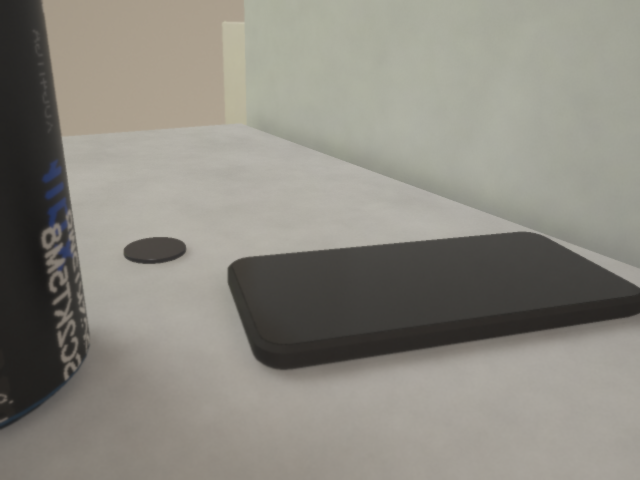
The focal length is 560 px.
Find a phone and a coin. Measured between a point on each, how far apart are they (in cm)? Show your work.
Phone: at (417, 296), depth ≈ 18.6 cm
Coin: at (154, 250), depth ≈ 23.2 cm
Gap in the image plane ≈ 10.3 cm
Depth gap = 23.2 - 18.6 = 4.6 cm
Distance = √(gap in the image plane² + depth gap²) = √(10.3² + 4.6²) = 11.3 cm
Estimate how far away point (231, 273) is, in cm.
20.1
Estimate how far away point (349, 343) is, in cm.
16.0
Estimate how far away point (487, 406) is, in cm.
14.6
